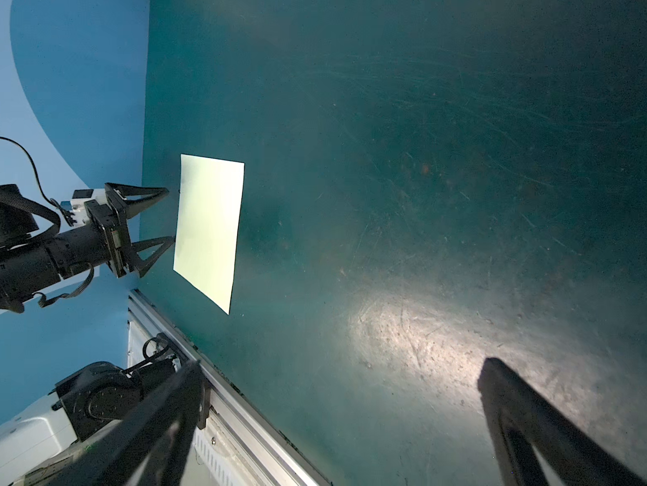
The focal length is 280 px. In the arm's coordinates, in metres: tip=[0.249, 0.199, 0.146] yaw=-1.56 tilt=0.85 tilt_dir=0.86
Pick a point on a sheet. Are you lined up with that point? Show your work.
Sheet: pixel (208, 227)
Going straight down, the gripper lands at: (454, 301)
Offset right in the image ~ -0.360 m
Offset up in the image ~ 0.054 m
Image right, in the arm's axes = (cos(yaw), sin(yaw)) = (cos(-1.56), sin(-1.56)) = (0.011, -1.000)
Image up, in the arm's axes = (-sin(yaw), cos(yaw)) = (1.000, 0.011)
Move = offset right * image right + offset up * image up = -0.360 * (0.011, -1.000) + 0.054 * (1.000, 0.011) = (0.050, 0.361) m
Target = tip + move = (0.249, 0.199) + (0.050, 0.361) = (0.299, 0.560) m
Distance to move = sqrt(0.050**2 + 0.361**2) = 0.364 m
Lined up (within 0.02 m)? 0.364 >= 0.02, so no
